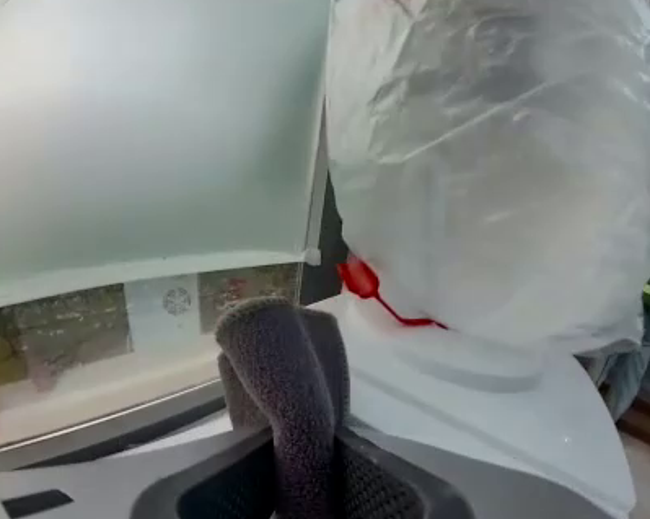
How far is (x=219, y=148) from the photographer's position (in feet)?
1.80

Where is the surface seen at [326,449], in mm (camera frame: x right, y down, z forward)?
(2, 75, 80)

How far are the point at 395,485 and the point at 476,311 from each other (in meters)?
0.11

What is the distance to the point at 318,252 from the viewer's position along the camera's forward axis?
0.78 m

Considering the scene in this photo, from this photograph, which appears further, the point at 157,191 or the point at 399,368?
the point at 157,191

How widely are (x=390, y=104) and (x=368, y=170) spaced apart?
0.127 ft

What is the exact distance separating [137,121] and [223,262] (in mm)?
374

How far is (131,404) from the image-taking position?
0.45 m

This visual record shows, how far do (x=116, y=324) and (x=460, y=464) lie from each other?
86.0cm

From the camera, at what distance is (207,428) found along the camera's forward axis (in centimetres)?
48.8

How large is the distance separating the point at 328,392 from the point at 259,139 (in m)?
0.67

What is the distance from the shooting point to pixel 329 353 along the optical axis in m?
0.10

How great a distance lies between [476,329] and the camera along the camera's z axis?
0.460 ft

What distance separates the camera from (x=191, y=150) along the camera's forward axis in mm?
501

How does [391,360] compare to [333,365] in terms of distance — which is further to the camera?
[391,360]

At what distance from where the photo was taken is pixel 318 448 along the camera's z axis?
0.08 meters

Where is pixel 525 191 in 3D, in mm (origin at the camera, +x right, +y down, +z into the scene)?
(92, -35, 99)

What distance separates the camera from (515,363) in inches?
5.17

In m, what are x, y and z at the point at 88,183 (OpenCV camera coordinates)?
(-0.437, -0.169, 0.355)

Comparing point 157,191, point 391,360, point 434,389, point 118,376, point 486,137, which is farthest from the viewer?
point 118,376

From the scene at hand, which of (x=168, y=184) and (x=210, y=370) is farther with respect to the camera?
(x=210, y=370)

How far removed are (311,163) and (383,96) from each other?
67.7 centimetres

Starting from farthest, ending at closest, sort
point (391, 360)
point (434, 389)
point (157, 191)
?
1. point (157, 191)
2. point (391, 360)
3. point (434, 389)
